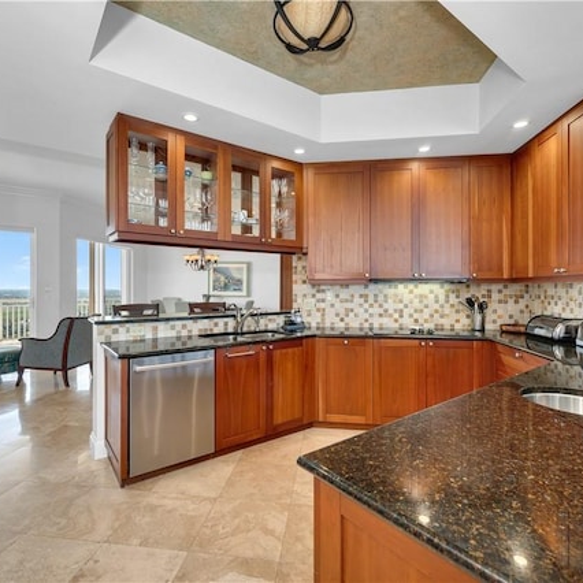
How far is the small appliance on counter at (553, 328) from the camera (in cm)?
263.9
